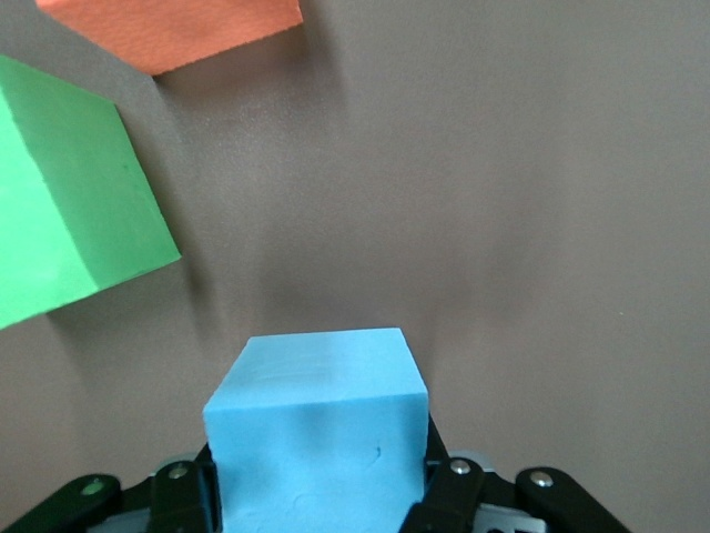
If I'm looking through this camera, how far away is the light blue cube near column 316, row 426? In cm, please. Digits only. 11
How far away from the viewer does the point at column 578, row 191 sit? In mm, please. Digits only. 167
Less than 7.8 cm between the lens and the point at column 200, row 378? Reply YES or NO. NO
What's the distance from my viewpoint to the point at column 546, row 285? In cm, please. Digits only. 17
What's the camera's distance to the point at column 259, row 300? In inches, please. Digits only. 7
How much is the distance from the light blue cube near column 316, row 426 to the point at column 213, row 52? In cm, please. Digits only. 13
